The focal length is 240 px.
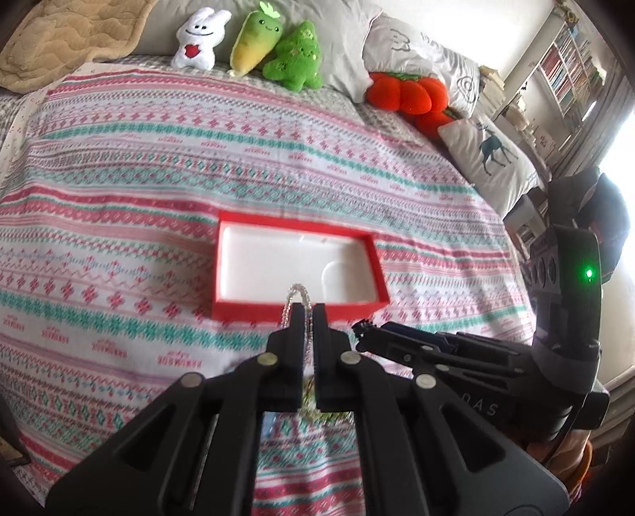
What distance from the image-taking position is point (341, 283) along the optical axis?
265 mm

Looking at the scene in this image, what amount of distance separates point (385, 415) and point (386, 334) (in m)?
0.10

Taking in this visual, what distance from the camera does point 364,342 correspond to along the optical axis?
15.5 centimetres

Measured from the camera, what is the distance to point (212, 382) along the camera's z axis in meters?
0.07

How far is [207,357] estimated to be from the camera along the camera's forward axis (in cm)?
19.3

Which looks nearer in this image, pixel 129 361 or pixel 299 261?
pixel 129 361

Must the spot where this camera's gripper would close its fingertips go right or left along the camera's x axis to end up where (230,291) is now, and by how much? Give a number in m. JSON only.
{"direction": "left", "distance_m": 0.068}

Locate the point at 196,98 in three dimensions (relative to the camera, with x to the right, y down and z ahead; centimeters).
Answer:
(-19.2, -26.4, 33.4)

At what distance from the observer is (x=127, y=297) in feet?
0.59

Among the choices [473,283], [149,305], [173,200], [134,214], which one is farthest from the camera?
[473,283]

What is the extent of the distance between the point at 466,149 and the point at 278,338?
91.0 cm

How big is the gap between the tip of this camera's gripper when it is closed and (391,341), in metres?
0.06

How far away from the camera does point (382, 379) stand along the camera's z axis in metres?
0.07

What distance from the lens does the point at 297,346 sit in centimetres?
8.6

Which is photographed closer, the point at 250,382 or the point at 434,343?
the point at 250,382

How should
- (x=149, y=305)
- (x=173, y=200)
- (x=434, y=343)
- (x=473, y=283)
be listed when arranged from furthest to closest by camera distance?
(x=473, y=283)
(x=173, y=200)
(x=149, y=305)
(x=434, y=343)

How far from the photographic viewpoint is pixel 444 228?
47.7 centimetres

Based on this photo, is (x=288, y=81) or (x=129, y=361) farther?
(x=288, y=81)

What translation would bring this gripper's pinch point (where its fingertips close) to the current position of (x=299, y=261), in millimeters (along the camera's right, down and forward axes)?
(-8, -23, 125)

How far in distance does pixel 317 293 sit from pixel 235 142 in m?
0.27

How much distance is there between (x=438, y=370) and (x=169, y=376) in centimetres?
20.2

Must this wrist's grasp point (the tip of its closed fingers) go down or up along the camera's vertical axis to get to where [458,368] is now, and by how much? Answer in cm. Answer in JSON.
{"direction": "down", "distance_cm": 2.6}

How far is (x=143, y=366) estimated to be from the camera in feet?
0.52

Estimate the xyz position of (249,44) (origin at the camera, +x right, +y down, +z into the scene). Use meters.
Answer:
(-0.136, -0.486, 0.413)

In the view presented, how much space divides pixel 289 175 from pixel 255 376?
0.32 metres

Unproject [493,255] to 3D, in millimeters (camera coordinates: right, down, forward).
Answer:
(463, 12, 475)

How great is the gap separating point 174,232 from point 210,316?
0.10 meters
